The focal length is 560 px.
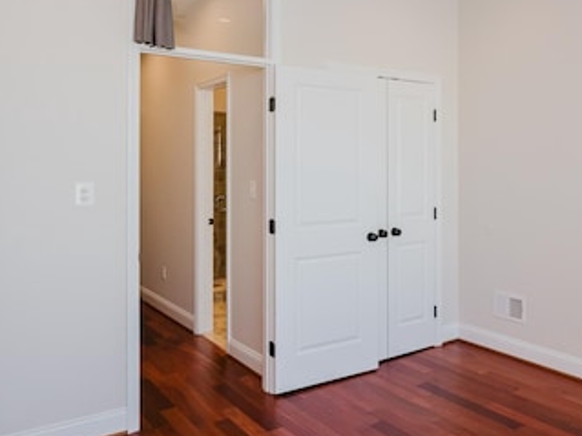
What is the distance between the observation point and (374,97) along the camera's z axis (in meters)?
4.11

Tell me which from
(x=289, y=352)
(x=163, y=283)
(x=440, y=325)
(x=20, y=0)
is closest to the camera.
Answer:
(x=20, y=0)

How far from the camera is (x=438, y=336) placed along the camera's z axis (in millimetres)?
4556

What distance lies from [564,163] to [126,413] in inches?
122

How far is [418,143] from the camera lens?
4372 mm

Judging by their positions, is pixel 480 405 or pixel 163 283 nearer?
pixel 480 405

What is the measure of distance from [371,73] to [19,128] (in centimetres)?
225

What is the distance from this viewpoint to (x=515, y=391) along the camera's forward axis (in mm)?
3569

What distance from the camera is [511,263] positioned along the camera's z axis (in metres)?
4.13

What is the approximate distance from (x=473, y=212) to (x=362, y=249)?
1.06 meters

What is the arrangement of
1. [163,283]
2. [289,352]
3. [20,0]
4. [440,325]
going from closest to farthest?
[20,0]
[289,352]
[440,325]
[163,283]

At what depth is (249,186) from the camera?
4.25m

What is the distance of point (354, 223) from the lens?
408 cm

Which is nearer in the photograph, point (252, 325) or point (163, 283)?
point (252, 325)

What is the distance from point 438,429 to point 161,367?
7.14 feet

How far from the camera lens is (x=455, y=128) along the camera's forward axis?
4.56 metres

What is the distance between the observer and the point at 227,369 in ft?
14.3

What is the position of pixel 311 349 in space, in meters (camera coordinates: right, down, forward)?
(0.17, 0.87, 3.95)

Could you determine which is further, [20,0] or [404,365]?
[404,365]

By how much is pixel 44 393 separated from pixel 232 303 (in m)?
1.56

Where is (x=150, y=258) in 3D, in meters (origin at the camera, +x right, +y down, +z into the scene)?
(-1.38, 0.38, 6.32)

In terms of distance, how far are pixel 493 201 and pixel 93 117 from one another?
2.84 m

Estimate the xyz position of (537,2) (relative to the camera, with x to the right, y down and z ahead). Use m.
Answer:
(1.79, -1.57, 3.73)
